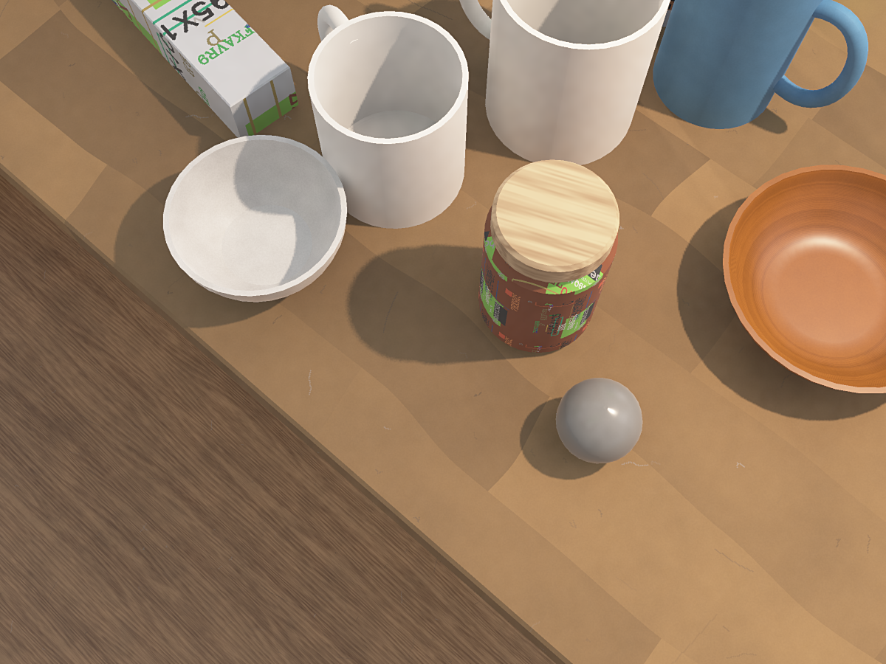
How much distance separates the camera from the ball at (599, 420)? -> Approximately 45.3 centimetres
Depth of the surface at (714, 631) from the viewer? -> Approximately 45.7 centimetres
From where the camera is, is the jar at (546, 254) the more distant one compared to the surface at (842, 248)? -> No
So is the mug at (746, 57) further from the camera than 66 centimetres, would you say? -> No
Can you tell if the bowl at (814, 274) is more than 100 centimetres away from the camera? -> No
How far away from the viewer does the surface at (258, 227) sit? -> Approximately 53.5 centimetres
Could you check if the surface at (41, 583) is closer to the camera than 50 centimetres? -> No
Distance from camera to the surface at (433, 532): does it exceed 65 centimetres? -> No
